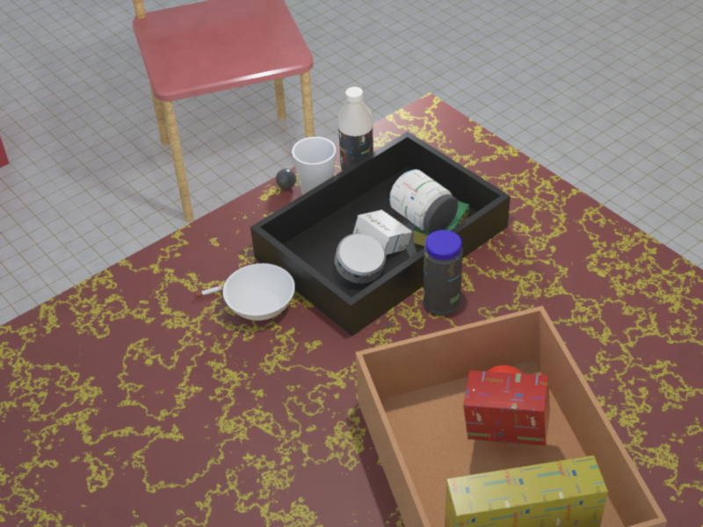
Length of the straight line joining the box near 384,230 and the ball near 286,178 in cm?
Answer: around 25 cm
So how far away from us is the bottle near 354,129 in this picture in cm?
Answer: around 203 cm
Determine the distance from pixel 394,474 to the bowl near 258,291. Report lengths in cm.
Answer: around 48 cm
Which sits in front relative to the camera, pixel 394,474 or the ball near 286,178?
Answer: pixel 394,474
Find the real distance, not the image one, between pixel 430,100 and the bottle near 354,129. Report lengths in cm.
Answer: around 32 cm
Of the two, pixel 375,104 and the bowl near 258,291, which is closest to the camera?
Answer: the bowl near 258,291
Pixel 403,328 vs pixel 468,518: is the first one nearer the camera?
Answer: no
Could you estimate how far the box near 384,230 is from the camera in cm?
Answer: around 193 cm
